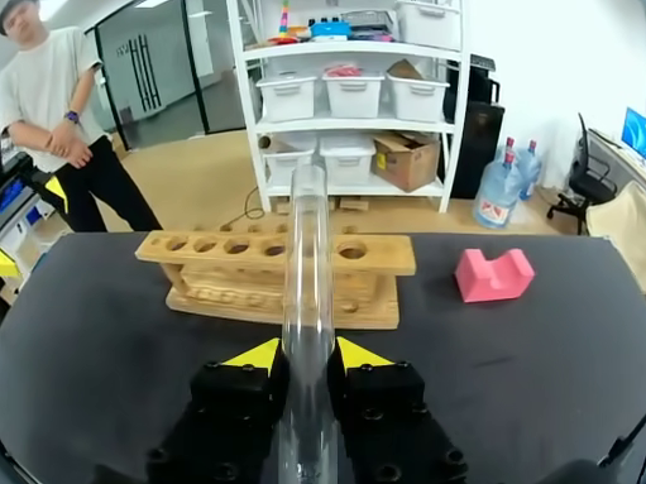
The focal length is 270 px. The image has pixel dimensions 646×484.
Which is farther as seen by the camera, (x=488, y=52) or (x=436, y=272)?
(x=488, y=52)

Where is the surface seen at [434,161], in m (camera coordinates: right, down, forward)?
(0.671, -0.487, 1.462)

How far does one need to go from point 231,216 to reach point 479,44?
2.12 metres

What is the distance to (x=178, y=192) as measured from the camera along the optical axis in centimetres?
203.0

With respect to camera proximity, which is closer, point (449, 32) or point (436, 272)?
point (436, 272)

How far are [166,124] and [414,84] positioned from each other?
3.36 meters

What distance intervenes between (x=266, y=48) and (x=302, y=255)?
132.5cm

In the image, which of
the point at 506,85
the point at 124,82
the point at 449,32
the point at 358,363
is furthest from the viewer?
the point at 124,82

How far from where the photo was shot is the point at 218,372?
0.07 metres

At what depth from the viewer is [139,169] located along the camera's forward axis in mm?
2537

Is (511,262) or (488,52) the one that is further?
(488,52)

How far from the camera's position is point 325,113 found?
1324mm

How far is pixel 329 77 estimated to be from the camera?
42.92 inches

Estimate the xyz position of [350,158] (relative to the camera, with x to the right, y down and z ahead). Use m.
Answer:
(0.155, -0.462, 1.427)

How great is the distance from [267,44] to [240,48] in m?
0.15

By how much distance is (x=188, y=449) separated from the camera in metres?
0.05

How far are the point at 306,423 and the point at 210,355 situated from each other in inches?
6.71

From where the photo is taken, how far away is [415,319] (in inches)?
9.54

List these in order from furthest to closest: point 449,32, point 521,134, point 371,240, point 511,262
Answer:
point 521,134, point 449,32, point 511,262, point 371,240

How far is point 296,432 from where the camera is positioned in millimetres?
84

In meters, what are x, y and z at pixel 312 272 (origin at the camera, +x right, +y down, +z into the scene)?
(-0.004, 0.013, 0.118)

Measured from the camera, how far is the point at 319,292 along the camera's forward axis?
11.2 cm

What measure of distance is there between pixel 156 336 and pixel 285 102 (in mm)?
1276
